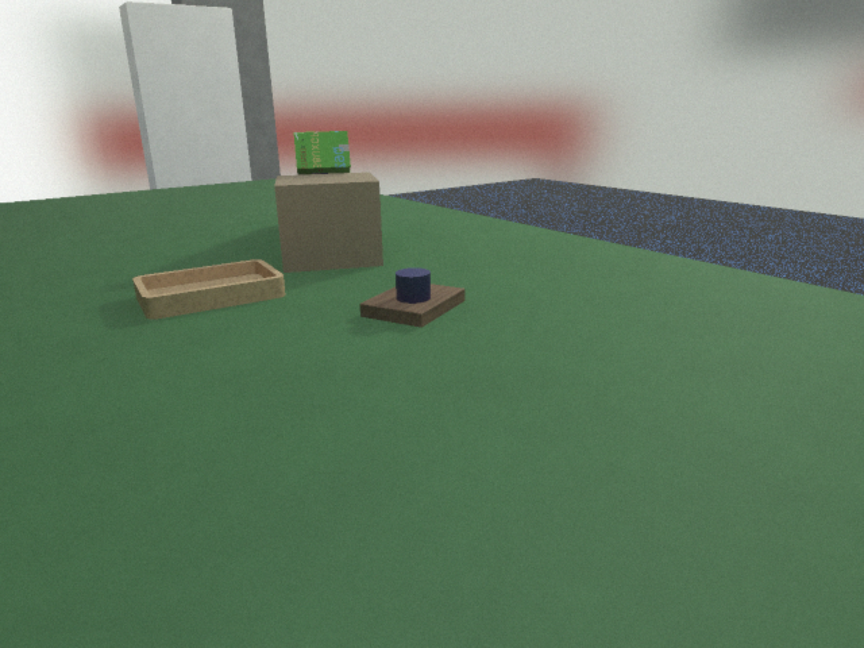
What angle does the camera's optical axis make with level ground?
20°.
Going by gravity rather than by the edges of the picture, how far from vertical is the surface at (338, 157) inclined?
26°.
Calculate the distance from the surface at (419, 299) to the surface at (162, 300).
21.8 cm.
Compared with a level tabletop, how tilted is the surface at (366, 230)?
90°.
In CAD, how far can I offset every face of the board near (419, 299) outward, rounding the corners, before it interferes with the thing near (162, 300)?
10.0 cm.
